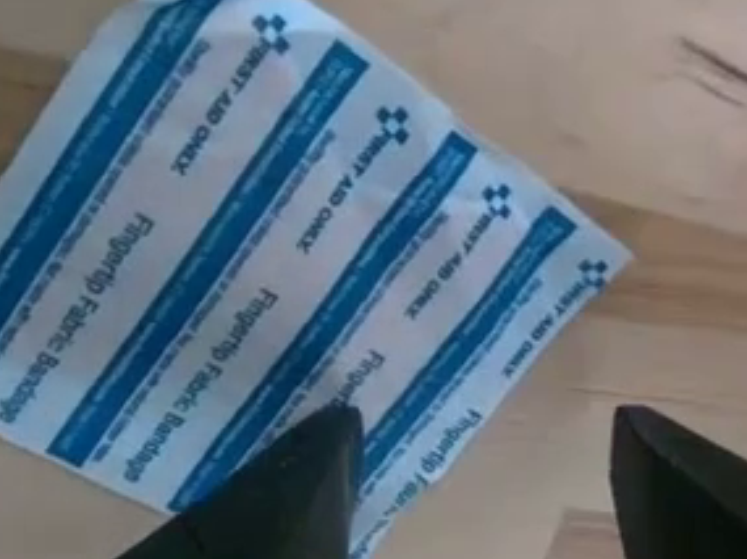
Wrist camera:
- Looking at this photo, what's the depth of the packet? Give it in inches. Round it.
- Around 4 inches
- Does the packet fit in 1.2 inches of space side to side? Return a boolean.
- False
